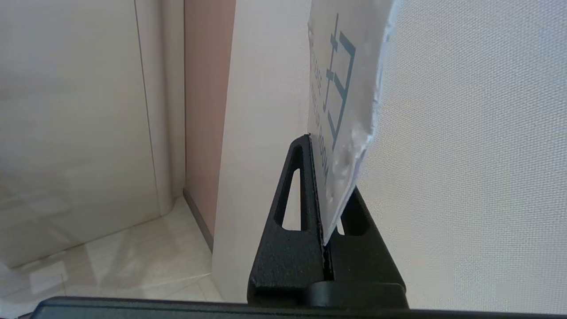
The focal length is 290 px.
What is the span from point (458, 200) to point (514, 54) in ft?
0.316

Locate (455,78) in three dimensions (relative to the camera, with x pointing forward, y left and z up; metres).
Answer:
(0.176, -0.106, 0.051)

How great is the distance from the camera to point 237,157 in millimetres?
467

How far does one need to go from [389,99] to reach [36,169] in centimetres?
75.4

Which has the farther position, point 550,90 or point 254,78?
point 254,78

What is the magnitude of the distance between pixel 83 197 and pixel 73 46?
0.402 m

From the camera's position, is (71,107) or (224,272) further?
(224,272)

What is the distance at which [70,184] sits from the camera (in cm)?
69.5

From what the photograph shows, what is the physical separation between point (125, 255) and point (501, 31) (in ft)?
3.206

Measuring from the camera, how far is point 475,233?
0.194 m

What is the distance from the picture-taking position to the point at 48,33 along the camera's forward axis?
49.1cm

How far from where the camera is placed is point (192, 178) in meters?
0.913

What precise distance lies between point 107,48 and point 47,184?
14.31 inches

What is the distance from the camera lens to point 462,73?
0.565ft

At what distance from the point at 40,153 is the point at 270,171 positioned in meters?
0.551

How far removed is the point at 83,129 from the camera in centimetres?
62.9

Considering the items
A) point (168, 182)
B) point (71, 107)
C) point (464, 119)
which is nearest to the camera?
point (464, 119)

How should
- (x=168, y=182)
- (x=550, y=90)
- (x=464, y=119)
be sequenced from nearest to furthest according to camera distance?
(x=550, y=90) < (x=464, y=119) < (x=168, y=182)

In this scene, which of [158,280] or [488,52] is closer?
[488,52]

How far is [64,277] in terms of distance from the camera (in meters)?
0.775

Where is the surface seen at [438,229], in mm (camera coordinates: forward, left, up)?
(215, -117, -53)

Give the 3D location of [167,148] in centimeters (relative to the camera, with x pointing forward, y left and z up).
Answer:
(83.4, 34.5, 3.4)

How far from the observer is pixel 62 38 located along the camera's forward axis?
1.660ft
